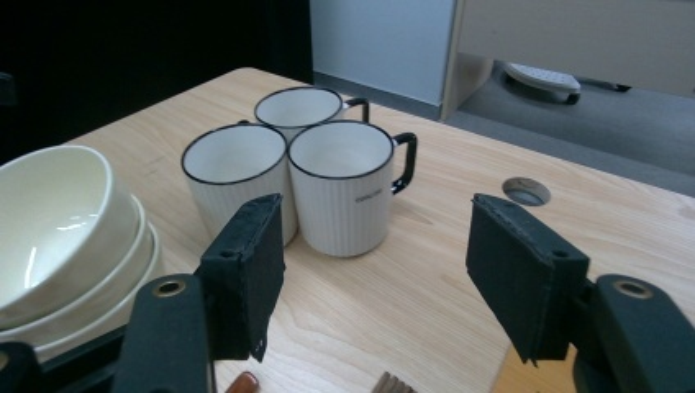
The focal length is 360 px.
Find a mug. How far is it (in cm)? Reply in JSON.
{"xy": [346, 187], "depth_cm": 26.4}
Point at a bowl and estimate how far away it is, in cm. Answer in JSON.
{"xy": [68, 212], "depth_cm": 27.0}
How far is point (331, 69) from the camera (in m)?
1.861
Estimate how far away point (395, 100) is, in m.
1.738
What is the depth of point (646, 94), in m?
1.748
